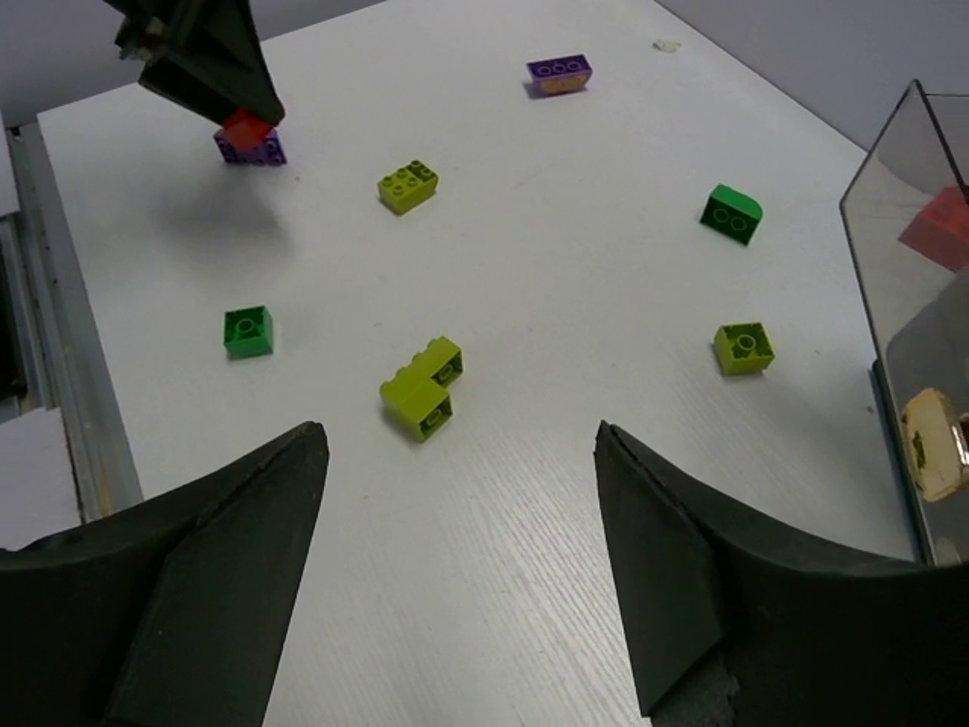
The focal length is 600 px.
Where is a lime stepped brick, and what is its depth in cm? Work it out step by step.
Pixel: (412, 185)
Endpoints: (384, 201), (432, 173)
Size in pixels = √((432 − 384)² + (201 − 173)²) = 56 px
Real size ≈ 5.1 cm
Depth = focal length × real size / size in pixels = 600 × 5.1 / 56 = 54.6 cm
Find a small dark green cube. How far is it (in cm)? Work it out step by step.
Pixel: (247, 336)
Endpoints: (248, 309), (248, 356)
Size in pixels = 356 − 309 = 47 px
Real size ≈ 3.8 cm
Depth = focal length × real size / size in pixels = 600 × 3.8 / 47 = 48.5 cm
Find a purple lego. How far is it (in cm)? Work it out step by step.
Pixel: (567, 74)
Endpoints: (533, 80), (591, 70)
Size in pixels = √((591 − 533)² + (80 − 70)²) = 59 px
Real size ≈ 6.2 cm
Depth = focal length × real size / size in pixels = 600 × 6.2 / 59 = 63.1 cm
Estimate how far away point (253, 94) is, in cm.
40.4
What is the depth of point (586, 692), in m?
0.34
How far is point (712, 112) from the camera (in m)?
0.61
